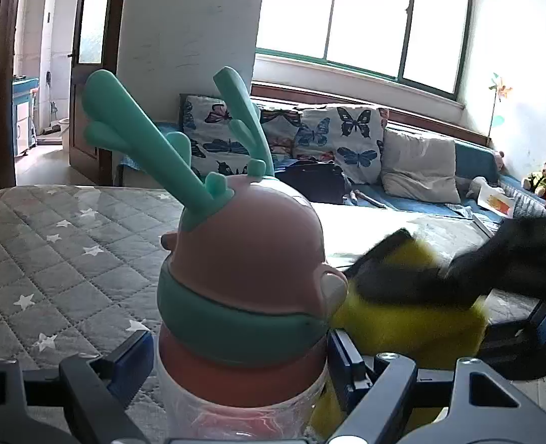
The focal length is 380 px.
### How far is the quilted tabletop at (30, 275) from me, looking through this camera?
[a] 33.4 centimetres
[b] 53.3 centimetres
a

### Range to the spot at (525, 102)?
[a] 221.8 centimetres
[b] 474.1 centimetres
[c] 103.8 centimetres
a

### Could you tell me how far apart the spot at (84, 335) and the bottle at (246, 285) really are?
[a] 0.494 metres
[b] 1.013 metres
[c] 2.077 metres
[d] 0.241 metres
d

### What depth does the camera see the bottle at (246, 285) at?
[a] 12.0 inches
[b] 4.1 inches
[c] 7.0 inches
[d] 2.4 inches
b

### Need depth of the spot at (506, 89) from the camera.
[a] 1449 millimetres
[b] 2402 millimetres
b

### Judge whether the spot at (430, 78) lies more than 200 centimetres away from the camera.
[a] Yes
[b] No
a

